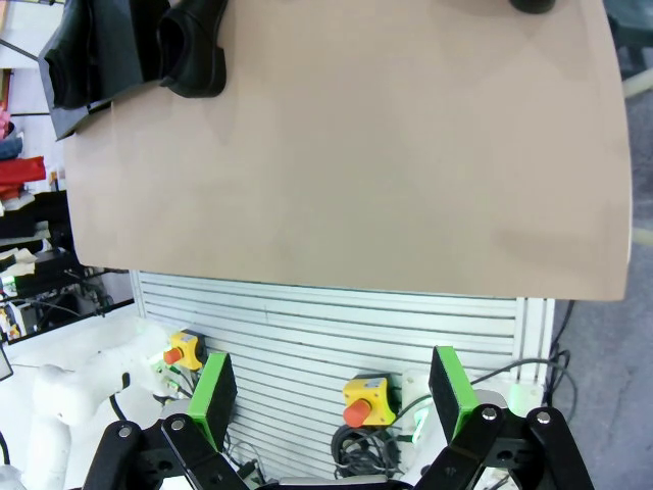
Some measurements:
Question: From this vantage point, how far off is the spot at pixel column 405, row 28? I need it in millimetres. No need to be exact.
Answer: 367 millimetres

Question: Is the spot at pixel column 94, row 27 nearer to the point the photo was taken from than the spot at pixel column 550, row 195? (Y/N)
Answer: N

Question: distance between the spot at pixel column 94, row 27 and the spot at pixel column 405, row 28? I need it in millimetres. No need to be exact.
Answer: 577 millimetres

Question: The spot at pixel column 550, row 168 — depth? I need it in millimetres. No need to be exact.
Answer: 328 millimetres

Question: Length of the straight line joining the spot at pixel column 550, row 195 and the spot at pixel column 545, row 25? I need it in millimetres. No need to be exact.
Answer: 186 millimetres

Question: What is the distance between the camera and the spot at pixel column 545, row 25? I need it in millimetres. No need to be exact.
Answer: 290 millimetres

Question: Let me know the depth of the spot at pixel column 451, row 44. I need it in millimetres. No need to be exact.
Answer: 348 millimetres

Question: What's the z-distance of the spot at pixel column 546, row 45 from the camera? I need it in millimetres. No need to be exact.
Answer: 297 millimetres

